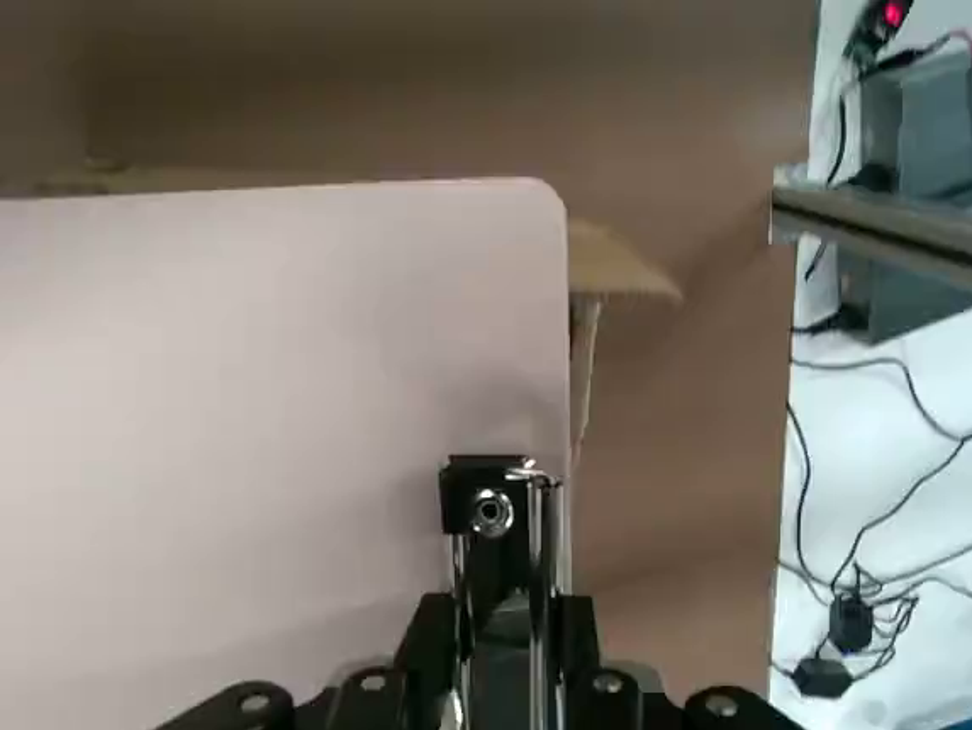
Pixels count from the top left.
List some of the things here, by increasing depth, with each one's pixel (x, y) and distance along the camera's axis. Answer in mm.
cardboard box: [604, 267]; 326 mm
black cable: [837, 320]; 735 mm
black power adapter: [850, 617]; 970 mm
black power adapter: [815, 676]; 998 mm

